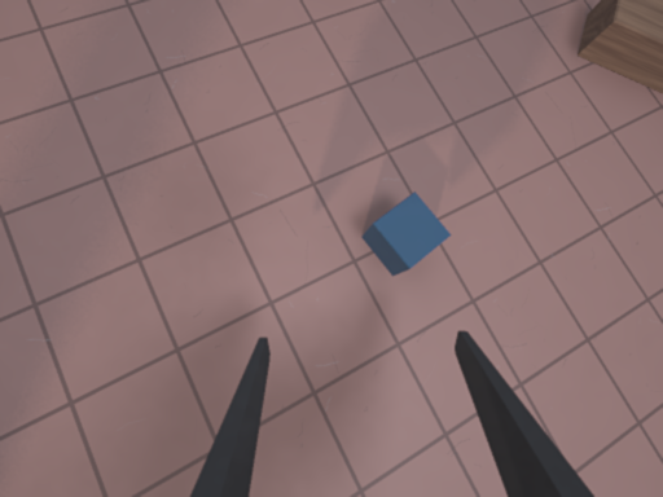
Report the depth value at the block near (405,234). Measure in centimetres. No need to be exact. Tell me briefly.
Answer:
About 16 centimeters from the camera.
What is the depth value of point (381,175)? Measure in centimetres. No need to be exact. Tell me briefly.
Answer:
About 20 centimeters from the camera.
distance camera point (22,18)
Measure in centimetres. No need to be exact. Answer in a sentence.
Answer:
It's 19 centimeters away.
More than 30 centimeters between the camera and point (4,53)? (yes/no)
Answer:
no
